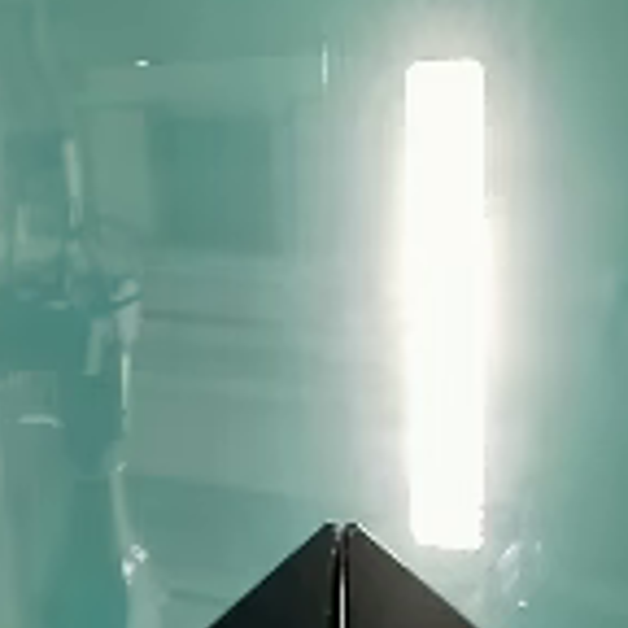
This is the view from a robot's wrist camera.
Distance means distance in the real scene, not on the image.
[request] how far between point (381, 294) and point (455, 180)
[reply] 3.7 centimetres
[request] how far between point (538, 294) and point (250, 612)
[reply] 15.7 centimetres
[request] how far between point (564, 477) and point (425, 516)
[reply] 4.3 centimetres
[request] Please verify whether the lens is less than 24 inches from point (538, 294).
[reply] yes
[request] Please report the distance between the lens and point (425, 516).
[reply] 28.7 centimetres
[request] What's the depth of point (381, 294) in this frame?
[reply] 28.0 centimetres
